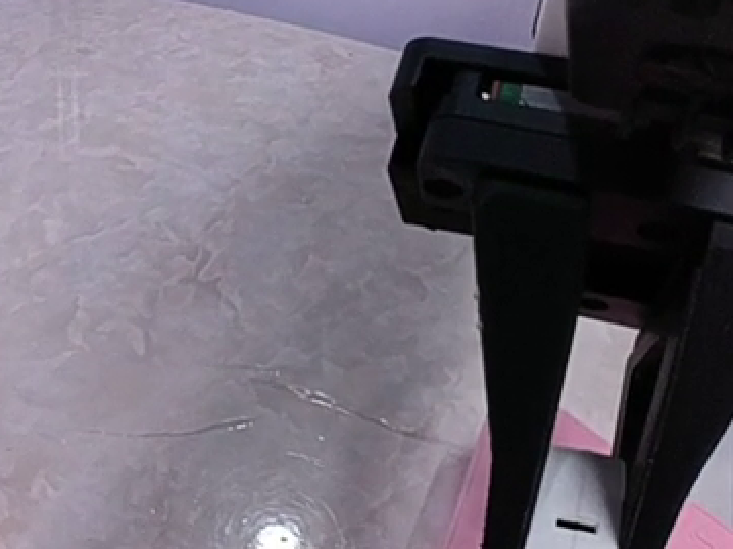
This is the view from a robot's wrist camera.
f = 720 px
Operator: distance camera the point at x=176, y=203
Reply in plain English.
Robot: The camera is separated from the point at x=176, y=203 by 37.7 cm.
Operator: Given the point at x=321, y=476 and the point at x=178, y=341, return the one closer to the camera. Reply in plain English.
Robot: Depth-wise, of the point at x=321, y=476 and the point at x=178, y=341, the nearer is the point at x=321, y=476.
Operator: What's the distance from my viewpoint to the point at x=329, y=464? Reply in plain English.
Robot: The point at x=329, y=464 sits 25.1 cm from the camera.
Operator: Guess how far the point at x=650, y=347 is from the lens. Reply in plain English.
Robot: The scene depth at the point at x=650, y=347 is 13.8 cm.
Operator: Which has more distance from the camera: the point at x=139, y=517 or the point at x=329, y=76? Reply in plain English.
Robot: Comparing the point at x=329, y=76 with the point at x=139, y=517, the object at greater depth is the point at x=329, y=76.
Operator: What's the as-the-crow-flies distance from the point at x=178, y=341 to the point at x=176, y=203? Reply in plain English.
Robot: As the crow flies, the point at x=178, y=341 to the point at x=176, y=203 is 11.1 cm.
